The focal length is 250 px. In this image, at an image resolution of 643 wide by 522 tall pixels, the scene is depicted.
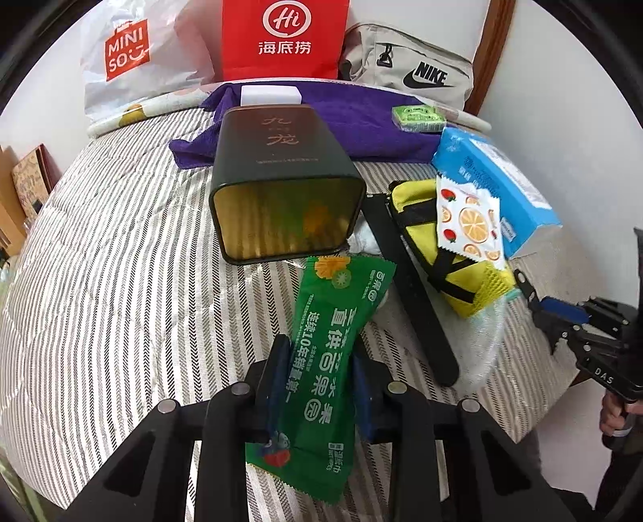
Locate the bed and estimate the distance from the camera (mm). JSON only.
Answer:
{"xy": [105, 281], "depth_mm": 129}

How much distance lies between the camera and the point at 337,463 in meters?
0.086

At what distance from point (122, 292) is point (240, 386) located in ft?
0.393

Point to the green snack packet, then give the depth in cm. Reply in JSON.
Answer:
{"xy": [328, 363], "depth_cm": 10.4}

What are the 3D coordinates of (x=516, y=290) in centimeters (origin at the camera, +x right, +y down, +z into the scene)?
(17.5, 1.0, 16.5)

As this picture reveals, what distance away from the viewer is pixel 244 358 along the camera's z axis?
122 mm

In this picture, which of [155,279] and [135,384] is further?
[155,279]

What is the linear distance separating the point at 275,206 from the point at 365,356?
8.2cm

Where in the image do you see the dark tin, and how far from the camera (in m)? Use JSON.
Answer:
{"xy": [281, 188], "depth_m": 0.110}

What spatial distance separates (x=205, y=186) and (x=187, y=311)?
118 mm

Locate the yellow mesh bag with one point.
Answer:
(454, 264)

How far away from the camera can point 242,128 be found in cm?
13.3

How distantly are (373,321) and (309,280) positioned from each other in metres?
0.048

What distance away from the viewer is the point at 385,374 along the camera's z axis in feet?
0.285

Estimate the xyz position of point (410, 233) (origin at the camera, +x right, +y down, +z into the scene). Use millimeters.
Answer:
(59, -29, 147)

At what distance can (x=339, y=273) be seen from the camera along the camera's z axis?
0.404ft

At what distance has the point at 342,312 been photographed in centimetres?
11.3

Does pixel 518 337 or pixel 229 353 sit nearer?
pixel 229 353

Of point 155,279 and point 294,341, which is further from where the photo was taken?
point 155,279

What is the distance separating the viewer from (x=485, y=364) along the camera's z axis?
126 mm

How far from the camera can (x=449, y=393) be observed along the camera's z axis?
0.403ft
